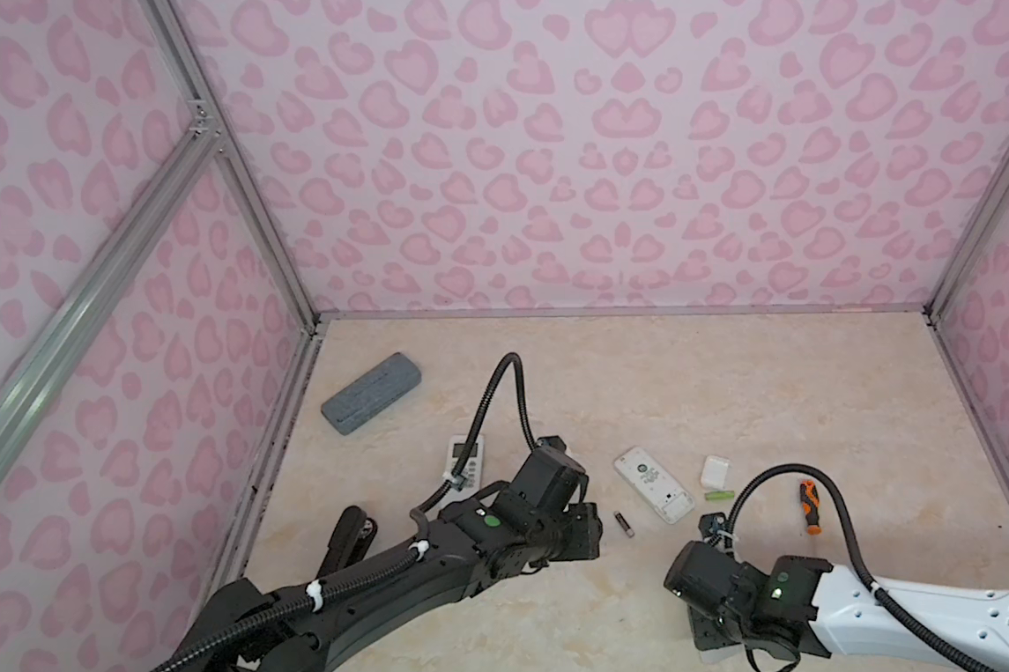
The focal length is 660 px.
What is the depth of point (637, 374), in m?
1.140
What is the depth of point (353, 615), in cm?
47.8
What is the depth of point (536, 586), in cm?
89.9
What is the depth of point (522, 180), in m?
1.056
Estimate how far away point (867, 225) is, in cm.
113.4
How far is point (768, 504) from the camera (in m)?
0.977
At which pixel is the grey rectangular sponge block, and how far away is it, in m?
(371, 393), 1.074 m
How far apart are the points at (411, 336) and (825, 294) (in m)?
0.780
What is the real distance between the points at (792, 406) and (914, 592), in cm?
59.0
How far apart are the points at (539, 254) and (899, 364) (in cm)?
66.1
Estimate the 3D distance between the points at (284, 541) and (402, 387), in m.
0.288
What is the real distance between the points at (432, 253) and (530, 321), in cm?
21.4
